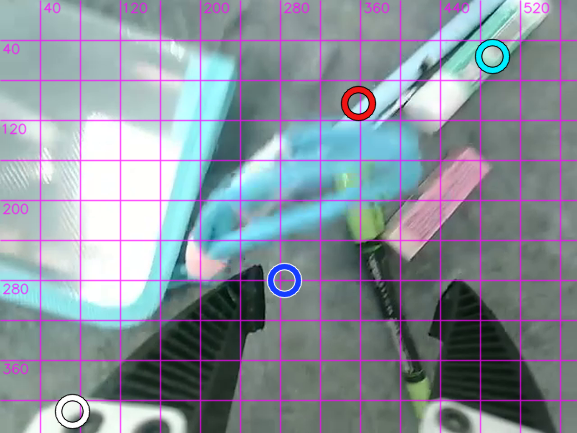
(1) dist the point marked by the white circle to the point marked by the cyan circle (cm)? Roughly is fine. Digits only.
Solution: 20
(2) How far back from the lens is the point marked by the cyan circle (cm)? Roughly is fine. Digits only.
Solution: 19
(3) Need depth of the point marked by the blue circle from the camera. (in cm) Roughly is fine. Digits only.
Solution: 19
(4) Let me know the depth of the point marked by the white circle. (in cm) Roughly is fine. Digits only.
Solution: 7
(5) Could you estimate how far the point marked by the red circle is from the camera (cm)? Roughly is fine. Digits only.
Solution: 19
